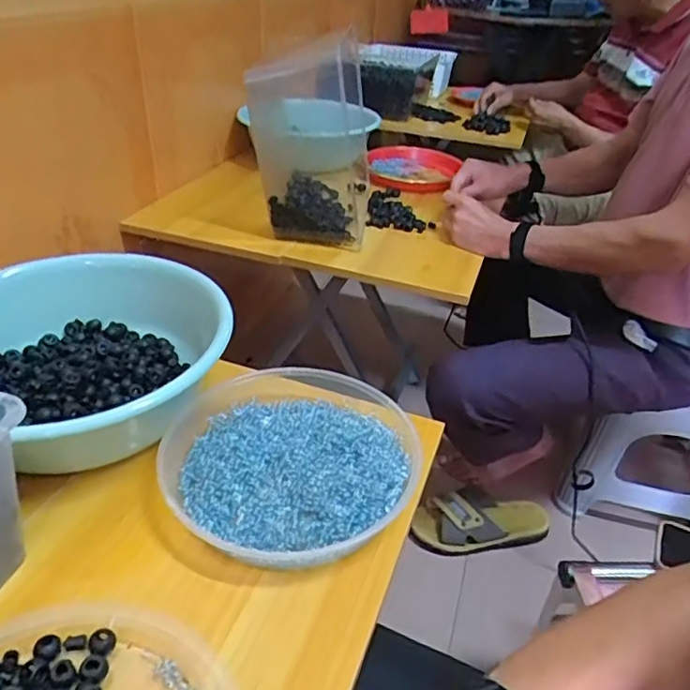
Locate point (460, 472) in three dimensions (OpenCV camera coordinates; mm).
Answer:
(233, 257, 1180)

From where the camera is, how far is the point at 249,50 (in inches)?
46.40

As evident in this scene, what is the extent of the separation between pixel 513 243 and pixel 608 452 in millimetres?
415

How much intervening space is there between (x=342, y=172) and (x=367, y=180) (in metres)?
0.05

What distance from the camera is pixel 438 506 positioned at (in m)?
1.07

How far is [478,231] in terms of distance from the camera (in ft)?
2.99

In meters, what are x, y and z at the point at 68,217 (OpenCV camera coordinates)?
(-0.407, -0.187, 0.866)

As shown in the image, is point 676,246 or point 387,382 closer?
point 676,246

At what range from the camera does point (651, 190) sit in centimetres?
87.7

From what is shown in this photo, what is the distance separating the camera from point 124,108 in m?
0.89

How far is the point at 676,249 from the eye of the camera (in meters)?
0.76

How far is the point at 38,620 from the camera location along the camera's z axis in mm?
405

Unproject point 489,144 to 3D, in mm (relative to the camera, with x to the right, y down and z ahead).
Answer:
(361, -498, 1462)

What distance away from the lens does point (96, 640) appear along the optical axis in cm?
40.2

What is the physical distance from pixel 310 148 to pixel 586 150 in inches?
19.27

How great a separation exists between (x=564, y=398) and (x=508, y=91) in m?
0.94

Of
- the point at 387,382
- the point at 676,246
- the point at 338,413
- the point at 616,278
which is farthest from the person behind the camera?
the point at 387,382

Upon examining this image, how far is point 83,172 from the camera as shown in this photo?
87.1 cm

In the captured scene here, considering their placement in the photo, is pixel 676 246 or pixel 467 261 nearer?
pixel 676 246

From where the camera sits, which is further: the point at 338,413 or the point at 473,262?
the point at 473,262

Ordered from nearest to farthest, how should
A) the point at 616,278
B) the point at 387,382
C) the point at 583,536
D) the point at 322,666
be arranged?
the point at 322,666 < the point at 616,278 < the point at 583,536 < the point at 387,382

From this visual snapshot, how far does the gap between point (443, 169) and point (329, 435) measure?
785mm

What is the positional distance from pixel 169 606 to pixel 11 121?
0.62 metres
